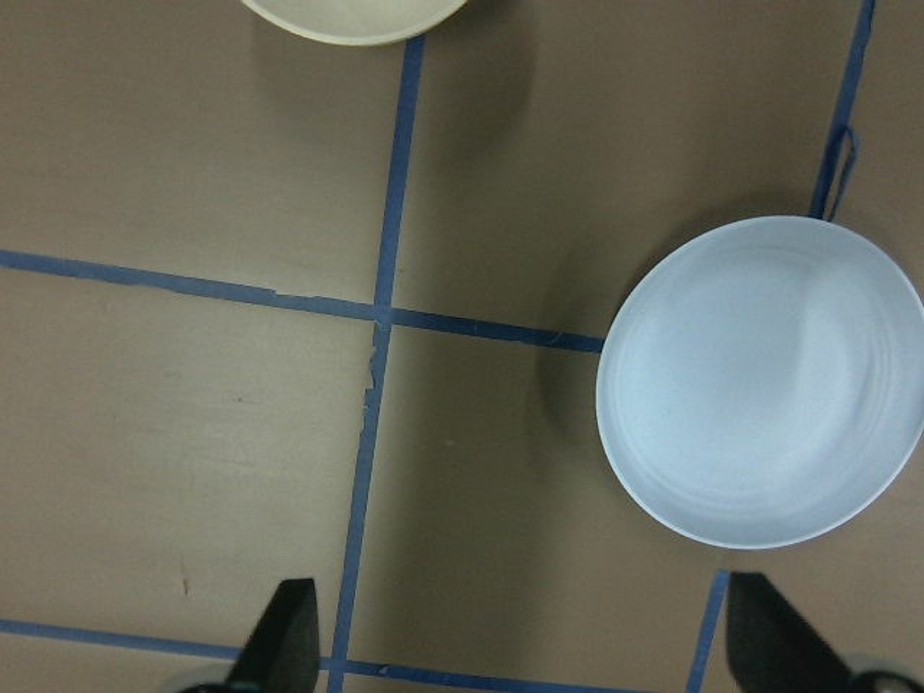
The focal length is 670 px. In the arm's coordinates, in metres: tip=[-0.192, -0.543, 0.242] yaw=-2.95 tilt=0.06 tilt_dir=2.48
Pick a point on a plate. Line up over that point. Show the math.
Plate: at (758, 381)
Where the gripper would land: (471, 377)
Gap right in the image: about 0.178 m
Gap up in the image: about -0.009 m
Image right, in the arm's axes = (cos(yaw), sin(yaw)) = (cos(-2.95), sin(-2.95)) = (-0.982, -0.190)
Image up, in the arm's axes = (-sin(yaw), cos(yaw)) = (0.190, -0.982)
Move = gap right * image right + gap up * image up = 0.178 * (-0.982, -0.190) + (-0.009) * (0.190, -0.982) = (-0.177, -0.025) m
Target = tip + move = (-0.192, -0.543) + (-0.177, -0.025) = (-0.369, -0.568) m
Length of the move = sqrt((-0.177)^2 + (-0.025)^2) = 0.179 m
Already lined up (within 0.02 m)? 0.179 >= 0.02, so no
